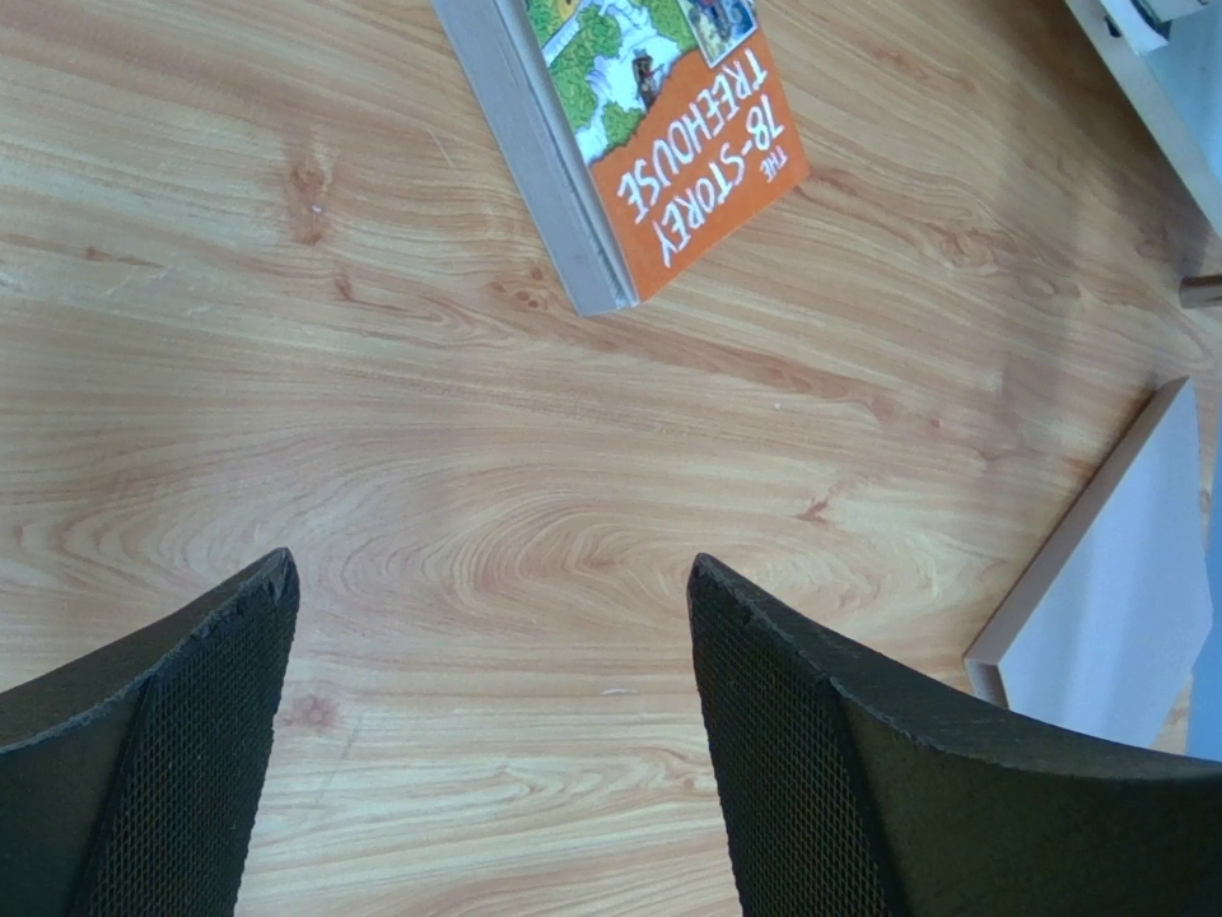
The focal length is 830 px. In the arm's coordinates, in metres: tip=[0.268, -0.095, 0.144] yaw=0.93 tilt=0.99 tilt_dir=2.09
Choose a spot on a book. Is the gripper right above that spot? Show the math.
Book: at (628, 91)
Where the gripper would land: (271, 520)
Gap right in the image ≈ 0.115 m
Gap up in the image ≈ 0.152 m
Image right, in the arm's axes = (cos(yaw), sin(yaw)) = (cos(0.93), sin(0.93)) = (0.598, 0.802)
Image up, in the arm's axes = (-sin(yaw), cos(yaw)) = (-0.802, 0.598)
Move = gap right · image right + gap up · image up = 0.115 · (0.598, 0.802) + 0.152 · (-0.802, 0.598) = (-0.053, 0.183) m
Goal = tip + move = (0.268, -0.095) + (-0.053, 0.183) = (0.215, 0.088) m
Length of the move = √((-0.053)² + 0.183²) = 0.191 m
Lined up (within 0.02 m)? 0.191 ≥ 0.02, so no
